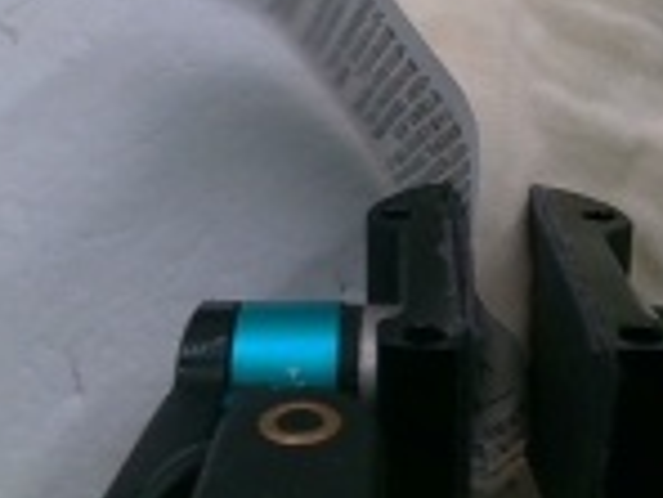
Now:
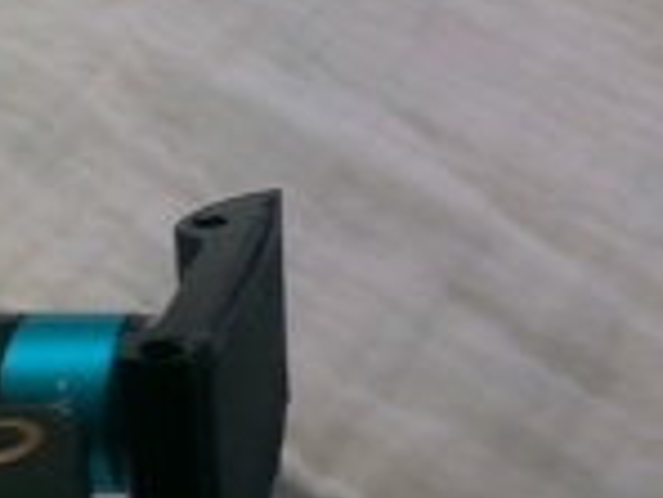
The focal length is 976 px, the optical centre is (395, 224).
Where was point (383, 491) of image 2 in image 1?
out of view
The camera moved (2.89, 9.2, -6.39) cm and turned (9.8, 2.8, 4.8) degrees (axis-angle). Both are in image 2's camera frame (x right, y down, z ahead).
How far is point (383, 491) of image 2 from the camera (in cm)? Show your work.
Match in image 1: out of view, so can't triangulate
Depth by eye ≈ 11.9 cm
